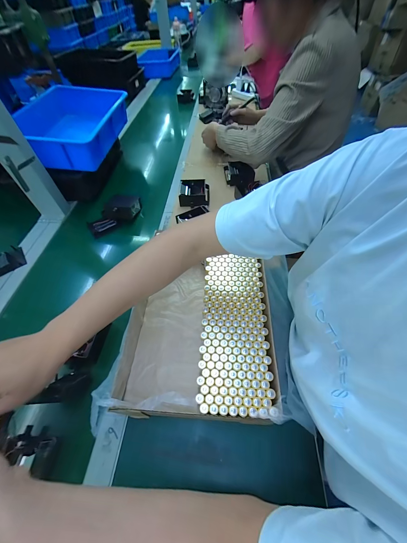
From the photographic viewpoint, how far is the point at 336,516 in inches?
8.10

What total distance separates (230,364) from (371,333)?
0.692ft

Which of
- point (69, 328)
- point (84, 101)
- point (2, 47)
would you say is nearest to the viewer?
point (69, 328)

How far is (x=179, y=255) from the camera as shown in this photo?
338mm

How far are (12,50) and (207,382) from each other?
3.567ft

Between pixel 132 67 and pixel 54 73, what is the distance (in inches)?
17.13

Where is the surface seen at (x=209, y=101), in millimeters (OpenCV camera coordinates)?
(32, -854, 1112)

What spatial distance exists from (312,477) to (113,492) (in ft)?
0.854

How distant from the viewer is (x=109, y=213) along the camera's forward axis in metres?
0.618

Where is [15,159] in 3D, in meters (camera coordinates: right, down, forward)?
(-0.473, -0.280, 0.553)

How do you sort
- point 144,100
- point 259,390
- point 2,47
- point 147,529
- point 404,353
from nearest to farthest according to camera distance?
point 404,353
point 147,529
point 259,390
point 2,47
point 144,100

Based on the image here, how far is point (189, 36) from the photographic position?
200.6 cm

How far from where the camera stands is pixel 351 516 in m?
0.200

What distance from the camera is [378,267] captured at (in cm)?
19.9

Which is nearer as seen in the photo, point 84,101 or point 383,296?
point 383,296

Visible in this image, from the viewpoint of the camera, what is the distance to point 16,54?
0.699 metres

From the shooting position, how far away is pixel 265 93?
152.6 cm

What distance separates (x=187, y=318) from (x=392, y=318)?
1.099 ft

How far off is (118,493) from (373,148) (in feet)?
1.462

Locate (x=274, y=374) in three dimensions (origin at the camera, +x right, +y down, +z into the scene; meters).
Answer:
(0.112, 0.164, 0.347)

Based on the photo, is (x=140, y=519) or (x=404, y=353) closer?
(x=404, y=353)

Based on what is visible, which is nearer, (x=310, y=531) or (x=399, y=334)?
(x=399, y=334)

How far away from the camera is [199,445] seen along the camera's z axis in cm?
33.7
